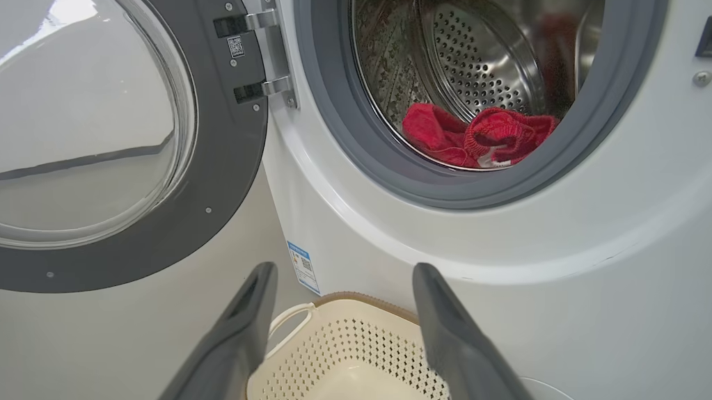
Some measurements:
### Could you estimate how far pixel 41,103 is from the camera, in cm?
~31.2 centimeters

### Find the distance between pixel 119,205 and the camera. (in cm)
~38.8 centimeters

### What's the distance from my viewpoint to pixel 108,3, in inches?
~12.1 inches

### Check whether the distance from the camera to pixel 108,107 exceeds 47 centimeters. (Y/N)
N

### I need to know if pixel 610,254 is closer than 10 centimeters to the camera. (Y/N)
N

